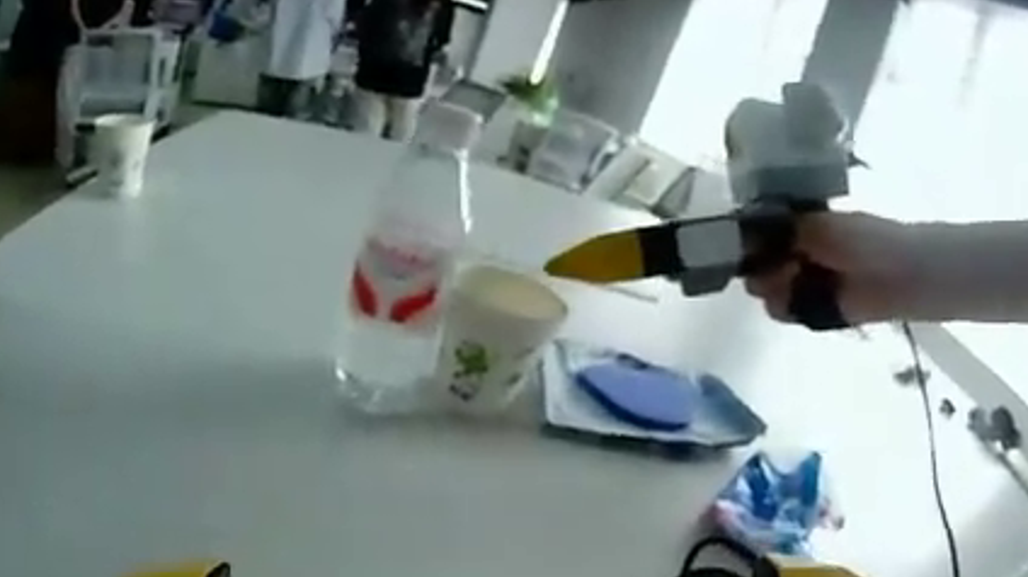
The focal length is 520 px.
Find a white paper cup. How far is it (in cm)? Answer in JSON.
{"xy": [505, 316], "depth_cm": 28.3}
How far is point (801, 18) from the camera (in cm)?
245.9
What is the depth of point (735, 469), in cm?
37.1
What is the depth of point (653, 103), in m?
4.04
